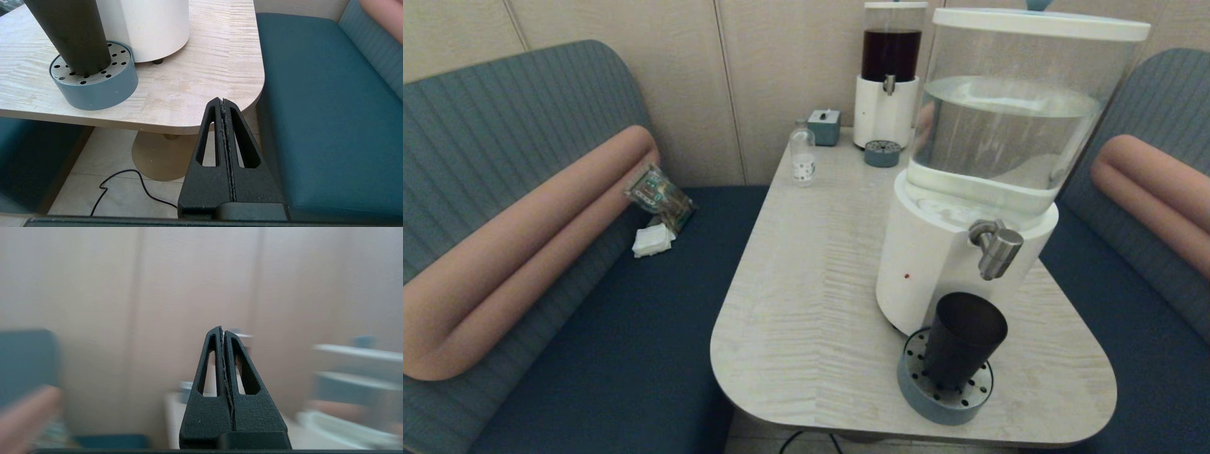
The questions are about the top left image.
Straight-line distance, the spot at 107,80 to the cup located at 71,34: 6.7 centimeters.
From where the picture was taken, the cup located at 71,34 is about 24.0 centimeters away.
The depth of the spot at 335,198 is 49.1 centimeters.
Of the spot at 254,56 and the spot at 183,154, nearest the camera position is the spot at 254,56.
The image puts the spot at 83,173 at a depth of 98.6 centimeters.
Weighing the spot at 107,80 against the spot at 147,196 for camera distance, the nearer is the spot at 107,80.
